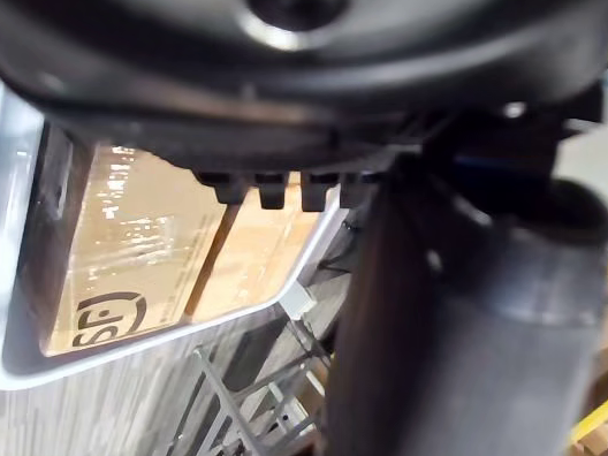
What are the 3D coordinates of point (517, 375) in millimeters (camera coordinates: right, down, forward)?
(28, 19, 45)

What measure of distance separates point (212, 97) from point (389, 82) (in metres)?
0.027

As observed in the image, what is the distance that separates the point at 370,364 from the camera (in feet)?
0.197

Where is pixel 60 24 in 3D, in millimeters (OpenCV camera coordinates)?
(-35, -29, 49)

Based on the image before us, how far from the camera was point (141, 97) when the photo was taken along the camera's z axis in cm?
5.5

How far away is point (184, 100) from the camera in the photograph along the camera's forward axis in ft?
0.180

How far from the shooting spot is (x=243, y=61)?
0.052 meters

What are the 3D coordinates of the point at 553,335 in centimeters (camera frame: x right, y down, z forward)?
(3.1, 1.3, 4.3)

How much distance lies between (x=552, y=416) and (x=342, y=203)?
0.242 ft

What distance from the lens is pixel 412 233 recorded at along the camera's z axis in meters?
0.053

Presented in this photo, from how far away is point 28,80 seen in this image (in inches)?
2.15

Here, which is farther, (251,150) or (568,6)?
(251,150)

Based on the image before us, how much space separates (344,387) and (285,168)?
0.157 ft

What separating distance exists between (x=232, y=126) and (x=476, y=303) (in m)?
0.046

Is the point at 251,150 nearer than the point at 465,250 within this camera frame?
No

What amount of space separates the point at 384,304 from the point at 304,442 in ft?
0.151

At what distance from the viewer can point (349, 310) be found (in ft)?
0.233

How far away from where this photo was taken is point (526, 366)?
0.044 metres

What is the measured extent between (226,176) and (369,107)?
0.190 ft

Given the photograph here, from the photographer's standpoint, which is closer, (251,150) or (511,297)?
(511,297)

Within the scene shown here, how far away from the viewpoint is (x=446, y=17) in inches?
1.84
